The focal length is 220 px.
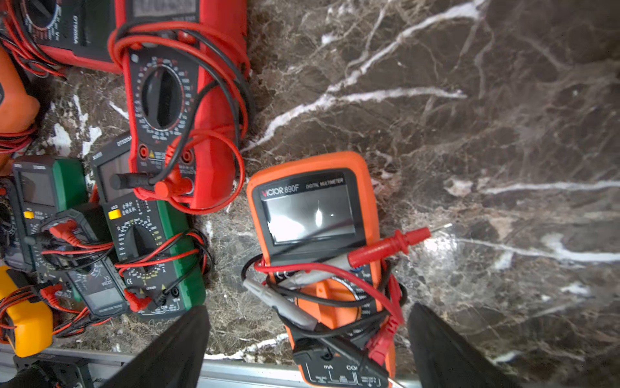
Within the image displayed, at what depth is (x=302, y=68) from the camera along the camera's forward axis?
0.17 m

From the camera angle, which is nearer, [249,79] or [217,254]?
[249,79]

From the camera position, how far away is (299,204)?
141mm

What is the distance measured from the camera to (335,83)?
0.539ft

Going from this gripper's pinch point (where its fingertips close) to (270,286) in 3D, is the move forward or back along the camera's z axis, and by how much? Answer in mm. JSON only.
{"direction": "forward", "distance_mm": 58}

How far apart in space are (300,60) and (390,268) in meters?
0.16

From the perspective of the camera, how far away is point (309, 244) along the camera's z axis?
0.475 feet

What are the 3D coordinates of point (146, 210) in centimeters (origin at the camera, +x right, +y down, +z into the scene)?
(-14.8, 1.3, 19.9)

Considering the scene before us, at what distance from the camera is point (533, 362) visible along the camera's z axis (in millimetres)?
153

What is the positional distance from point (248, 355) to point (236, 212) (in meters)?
0.15

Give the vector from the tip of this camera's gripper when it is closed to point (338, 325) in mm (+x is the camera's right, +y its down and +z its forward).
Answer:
(21, 34, 56)

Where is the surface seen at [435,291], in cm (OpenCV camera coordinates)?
(9.7, 6.8, 16.6)

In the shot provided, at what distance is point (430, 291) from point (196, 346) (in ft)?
0.53

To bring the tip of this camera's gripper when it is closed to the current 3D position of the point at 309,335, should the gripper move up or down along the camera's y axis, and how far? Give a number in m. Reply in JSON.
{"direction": "down", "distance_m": 0.029}

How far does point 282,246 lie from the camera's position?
15.1 cm

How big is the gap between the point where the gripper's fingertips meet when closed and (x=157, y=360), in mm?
55

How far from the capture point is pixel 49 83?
26.0 cm

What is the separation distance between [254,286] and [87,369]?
1.308 ft

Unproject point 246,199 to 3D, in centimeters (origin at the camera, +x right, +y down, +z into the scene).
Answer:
(-5.7, 0.4, 20.3)

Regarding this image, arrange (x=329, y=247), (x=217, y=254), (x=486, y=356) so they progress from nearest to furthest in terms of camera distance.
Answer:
(x=329, y=247), (x=486, y=356), (x=217, y=254)

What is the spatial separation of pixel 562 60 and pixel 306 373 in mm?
254

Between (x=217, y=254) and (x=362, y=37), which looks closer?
(x=362, y=37)

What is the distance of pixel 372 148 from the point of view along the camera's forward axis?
16.3 centimetres

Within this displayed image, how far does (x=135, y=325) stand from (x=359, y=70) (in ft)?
1.24

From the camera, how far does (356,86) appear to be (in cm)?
16.0

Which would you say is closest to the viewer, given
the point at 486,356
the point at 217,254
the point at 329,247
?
the point at 329,247
